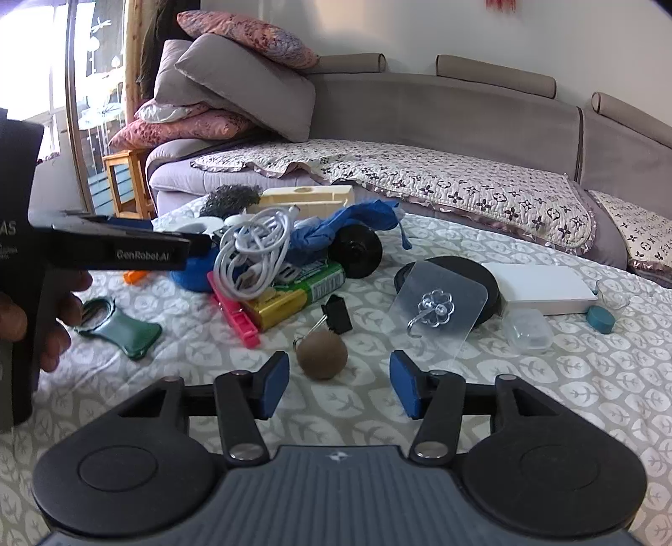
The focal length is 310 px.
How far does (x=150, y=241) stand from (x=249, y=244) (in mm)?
63

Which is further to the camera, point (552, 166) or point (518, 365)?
point (552, 166)

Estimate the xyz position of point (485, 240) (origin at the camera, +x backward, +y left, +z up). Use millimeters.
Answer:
(-273, -135, 44)

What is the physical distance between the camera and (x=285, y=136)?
1.082 metres

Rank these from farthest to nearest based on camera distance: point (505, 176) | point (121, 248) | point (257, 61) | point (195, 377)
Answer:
1. point (257, 61)
2. point (505, 176)
3. point (195, 377)
4. point (121, 248)

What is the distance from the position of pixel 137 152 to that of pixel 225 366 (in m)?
1.313

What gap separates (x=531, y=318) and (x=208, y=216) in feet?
0.869

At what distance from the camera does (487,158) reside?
1043 mm

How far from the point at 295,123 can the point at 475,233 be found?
3.381 ft

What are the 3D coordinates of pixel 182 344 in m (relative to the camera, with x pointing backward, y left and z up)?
(-0.163, 0.092, -0.033)

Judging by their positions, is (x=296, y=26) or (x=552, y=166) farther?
(x=296, y=26)

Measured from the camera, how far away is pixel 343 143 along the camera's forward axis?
106.6 cm

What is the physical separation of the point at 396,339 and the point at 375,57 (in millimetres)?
1325

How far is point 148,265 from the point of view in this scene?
12.9cm

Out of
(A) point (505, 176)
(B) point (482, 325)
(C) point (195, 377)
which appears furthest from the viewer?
(A) point (505, 176)

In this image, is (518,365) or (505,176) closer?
(518,365)

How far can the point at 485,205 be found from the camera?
565mm

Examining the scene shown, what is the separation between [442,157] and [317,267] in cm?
89.7

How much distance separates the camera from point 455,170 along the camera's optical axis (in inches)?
28.98

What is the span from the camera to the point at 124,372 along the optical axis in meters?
0.140

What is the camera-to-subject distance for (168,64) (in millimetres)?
777

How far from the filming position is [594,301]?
0.583 ft

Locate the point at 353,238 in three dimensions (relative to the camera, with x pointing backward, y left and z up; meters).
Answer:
(-0.211, -0.007, 0.033)
